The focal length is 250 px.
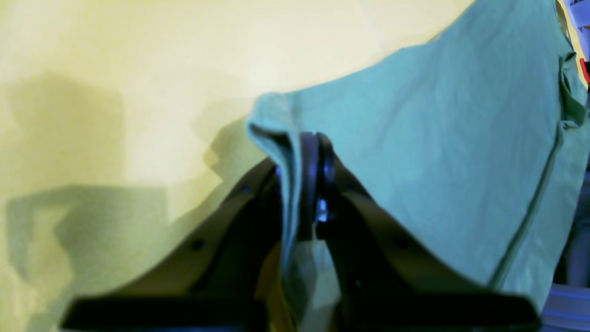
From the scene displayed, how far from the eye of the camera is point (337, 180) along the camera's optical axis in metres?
0.092

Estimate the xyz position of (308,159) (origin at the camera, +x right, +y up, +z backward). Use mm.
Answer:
(3, 4, -98)

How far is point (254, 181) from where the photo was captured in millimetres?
94

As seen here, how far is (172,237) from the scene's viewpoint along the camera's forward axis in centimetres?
12.3

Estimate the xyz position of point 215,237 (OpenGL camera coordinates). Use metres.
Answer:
(-0.022, -0.018, -0.067)

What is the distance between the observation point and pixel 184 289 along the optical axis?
5.2cm

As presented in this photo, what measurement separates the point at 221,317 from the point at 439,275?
4.7 centimetres

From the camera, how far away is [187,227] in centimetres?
12.6

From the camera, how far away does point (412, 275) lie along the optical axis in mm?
55

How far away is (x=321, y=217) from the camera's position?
99 mm

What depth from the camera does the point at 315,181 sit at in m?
0.098

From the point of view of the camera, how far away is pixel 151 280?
0.054 metres

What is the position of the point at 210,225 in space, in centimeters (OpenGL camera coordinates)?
(-2.5, -1.6, -7.1)
